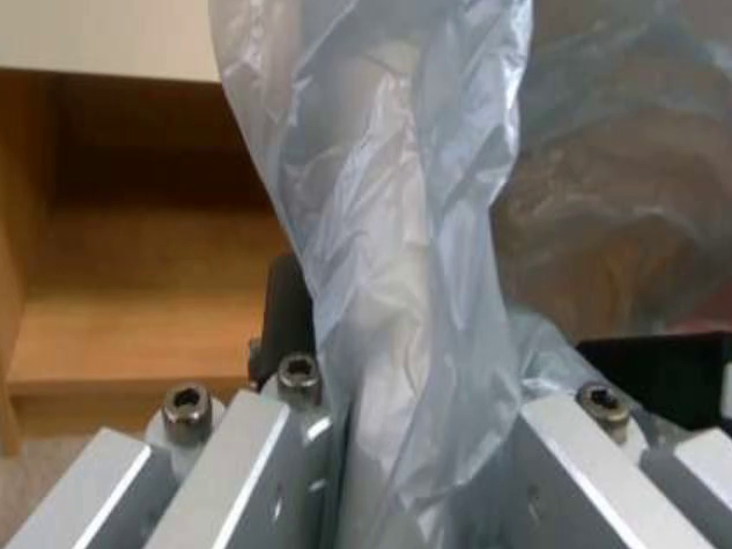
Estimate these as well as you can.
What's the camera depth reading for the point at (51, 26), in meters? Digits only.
0.309
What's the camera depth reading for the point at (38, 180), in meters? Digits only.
0.512
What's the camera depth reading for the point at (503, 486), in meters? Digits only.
0.099
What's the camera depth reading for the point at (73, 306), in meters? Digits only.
0.489
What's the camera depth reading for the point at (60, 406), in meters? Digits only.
0.465
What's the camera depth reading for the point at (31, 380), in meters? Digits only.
0.433
